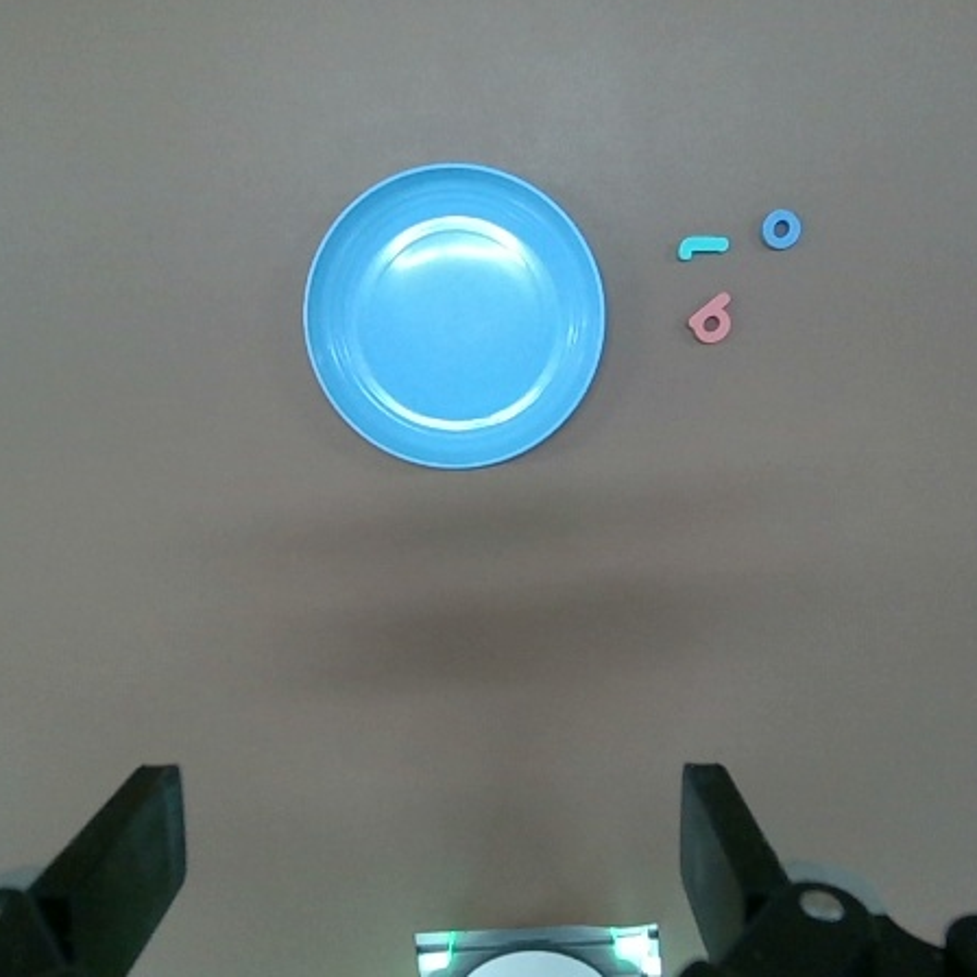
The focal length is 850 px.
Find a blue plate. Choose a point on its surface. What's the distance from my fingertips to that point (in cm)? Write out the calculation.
Where the fingertips would meet: at (435, 782), depth ≈ 16.4 cm
Blue plate: at (454, 288), depth ≈ 56.9 cm
Forward = object depth − fingertip depth = 56.9 − 16.4 = 40.5 cm
Right of the fingertips ≈ -1.3 cm
Down from the fingertips ≈ -17.9 cm
Straight-line distance = √(forward² + right² + down²) = √(40.5² + (-1.3)² + (-17.9)²) = 44.3 cm
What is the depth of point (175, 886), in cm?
14.7
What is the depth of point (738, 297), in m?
0.571
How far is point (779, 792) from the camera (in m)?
0.640
